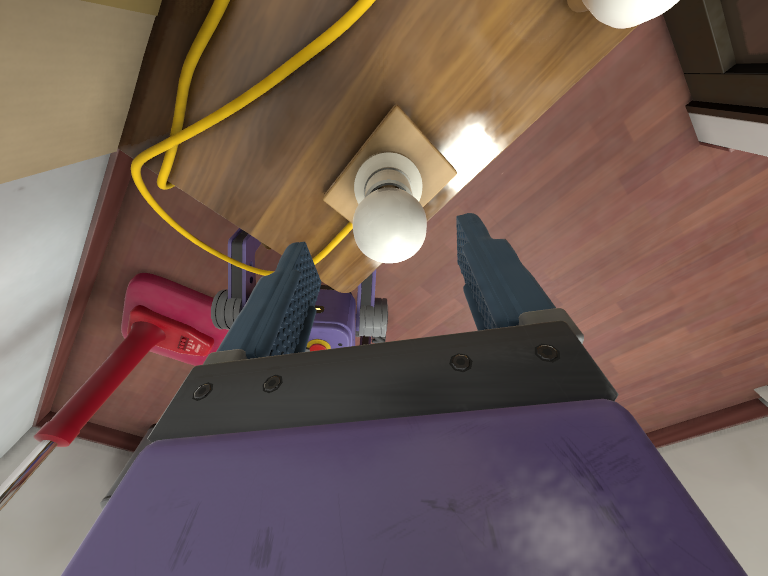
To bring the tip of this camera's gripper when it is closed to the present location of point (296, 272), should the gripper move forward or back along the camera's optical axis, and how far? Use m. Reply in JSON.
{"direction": "back", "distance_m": 0.026}

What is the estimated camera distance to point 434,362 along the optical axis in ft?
0.203

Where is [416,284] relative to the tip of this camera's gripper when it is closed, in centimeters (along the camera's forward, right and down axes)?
(81.5, 11.2, 0.8)

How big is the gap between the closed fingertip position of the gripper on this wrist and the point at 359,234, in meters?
0.031

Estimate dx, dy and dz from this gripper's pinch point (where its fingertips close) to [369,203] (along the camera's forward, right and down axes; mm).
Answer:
(17, -8, -31)

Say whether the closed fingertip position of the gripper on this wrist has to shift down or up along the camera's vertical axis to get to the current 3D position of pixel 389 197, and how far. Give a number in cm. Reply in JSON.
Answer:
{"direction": "up", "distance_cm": 3.4}

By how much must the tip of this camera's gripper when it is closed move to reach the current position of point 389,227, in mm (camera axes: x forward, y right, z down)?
(13, 4, -16)

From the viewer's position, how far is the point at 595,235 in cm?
85.3

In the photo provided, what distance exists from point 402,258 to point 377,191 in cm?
4.4

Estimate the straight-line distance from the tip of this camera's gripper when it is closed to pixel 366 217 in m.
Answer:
0.030

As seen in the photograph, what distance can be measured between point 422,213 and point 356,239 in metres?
0.045

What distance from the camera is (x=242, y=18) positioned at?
0.643 feet

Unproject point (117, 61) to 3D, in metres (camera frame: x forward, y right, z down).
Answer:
(0.186, -0.177, -0.150)

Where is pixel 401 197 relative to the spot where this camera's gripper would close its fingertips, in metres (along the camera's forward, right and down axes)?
(0.017, 0.011, -0.035)

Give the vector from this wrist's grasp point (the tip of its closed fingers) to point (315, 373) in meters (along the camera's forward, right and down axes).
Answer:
(-0.087, -0.016, 0.040)

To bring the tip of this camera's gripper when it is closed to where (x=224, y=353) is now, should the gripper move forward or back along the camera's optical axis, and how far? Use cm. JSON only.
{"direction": "back", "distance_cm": 6.4}

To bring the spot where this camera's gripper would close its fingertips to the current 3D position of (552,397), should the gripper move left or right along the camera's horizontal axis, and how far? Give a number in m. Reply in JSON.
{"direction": "right", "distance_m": 0.031}

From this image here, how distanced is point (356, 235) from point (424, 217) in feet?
0.146

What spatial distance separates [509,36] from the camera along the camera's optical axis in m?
0.202

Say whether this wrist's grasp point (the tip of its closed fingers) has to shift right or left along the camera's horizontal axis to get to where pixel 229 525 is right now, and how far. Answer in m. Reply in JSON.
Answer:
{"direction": "left", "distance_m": 0.024}
